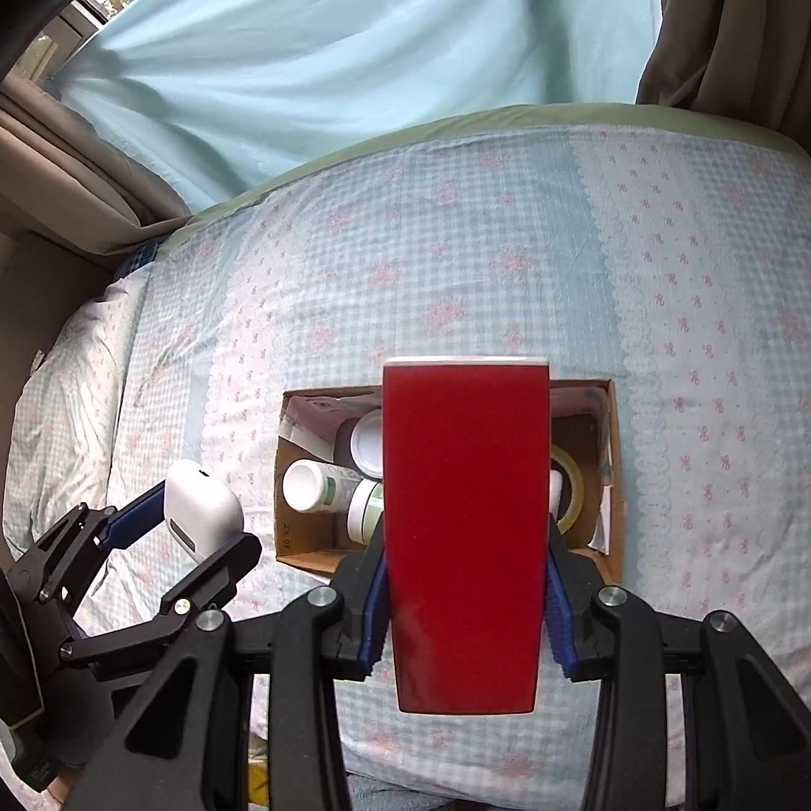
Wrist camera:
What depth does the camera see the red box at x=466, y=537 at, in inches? 3.4 inches.
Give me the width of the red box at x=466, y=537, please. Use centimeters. 3.9 centimeters
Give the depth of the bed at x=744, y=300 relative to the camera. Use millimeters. Looks like 340 millimeters.
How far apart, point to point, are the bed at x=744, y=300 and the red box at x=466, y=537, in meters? Around 0.451 meters.
